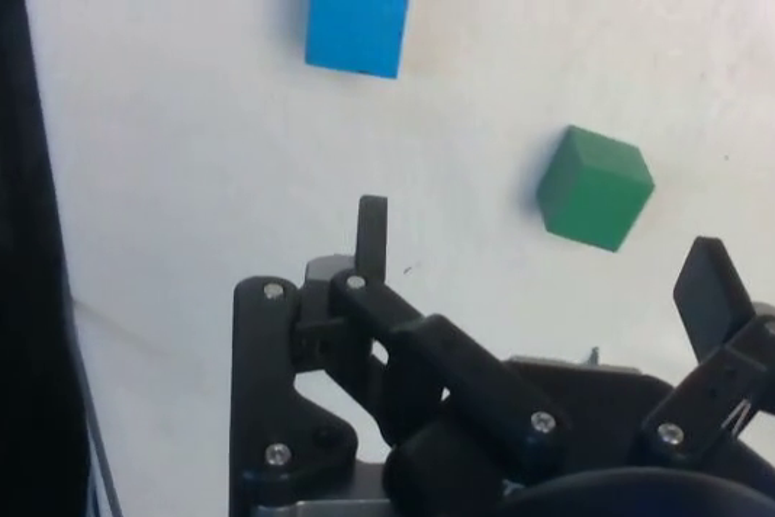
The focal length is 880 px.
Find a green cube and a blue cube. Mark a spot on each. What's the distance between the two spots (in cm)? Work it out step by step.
Green cube: at (597, 188), depth ~ 51.8 cm
Blue cube: at (356, 35), depth ~ 46.0 cm
Difference in the image plane ~ 15.2 cm
Depth difference = 51.8 - 46.0 = 5.8 cm
Total distance = sqrt(difference in the image plane**2 + depth difference**2) = sqrt(15.2**2 + 5.8**2) = 16.3 cm
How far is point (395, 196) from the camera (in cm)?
57.7
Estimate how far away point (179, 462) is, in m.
0.731
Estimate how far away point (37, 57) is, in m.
0.514
